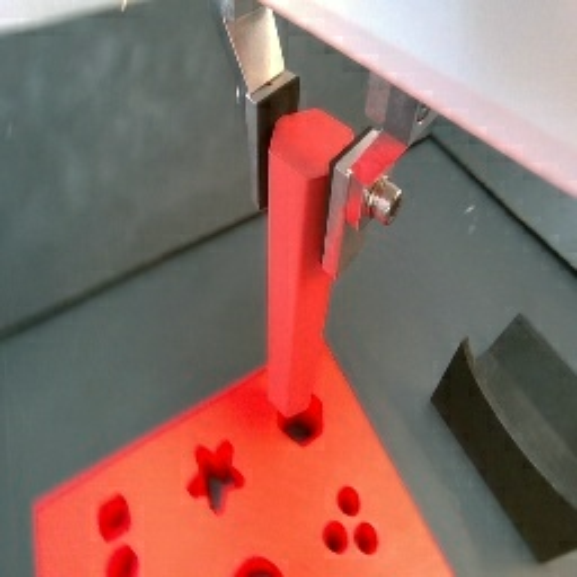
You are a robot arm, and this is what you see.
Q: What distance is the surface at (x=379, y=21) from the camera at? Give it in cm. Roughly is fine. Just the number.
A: 7
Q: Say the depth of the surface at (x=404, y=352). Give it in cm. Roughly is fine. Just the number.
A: 36
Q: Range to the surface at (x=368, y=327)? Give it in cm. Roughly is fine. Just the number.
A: 37
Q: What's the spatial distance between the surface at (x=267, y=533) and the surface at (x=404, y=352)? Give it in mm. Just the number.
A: 197
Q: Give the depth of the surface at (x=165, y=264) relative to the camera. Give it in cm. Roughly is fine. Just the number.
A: 41
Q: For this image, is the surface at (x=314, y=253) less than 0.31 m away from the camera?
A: yes
